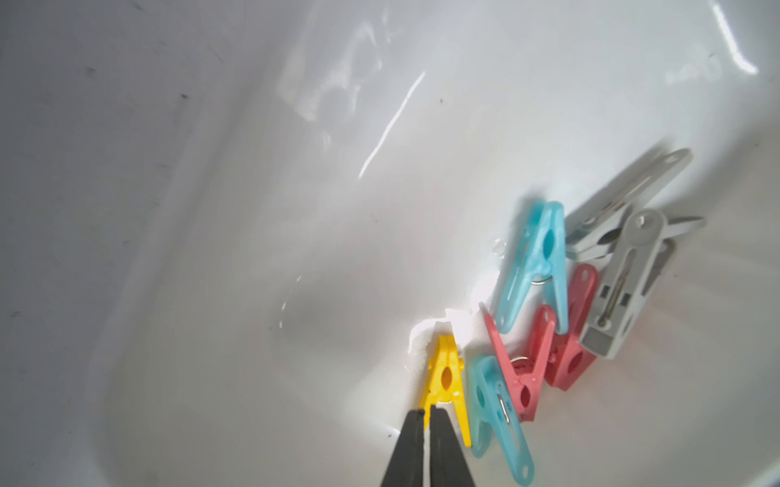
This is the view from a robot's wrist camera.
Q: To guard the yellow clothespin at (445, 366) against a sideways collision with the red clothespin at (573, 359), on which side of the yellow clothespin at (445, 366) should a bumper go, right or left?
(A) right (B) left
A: (A)
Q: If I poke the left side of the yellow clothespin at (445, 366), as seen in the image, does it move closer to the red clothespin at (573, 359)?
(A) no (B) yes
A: (B)
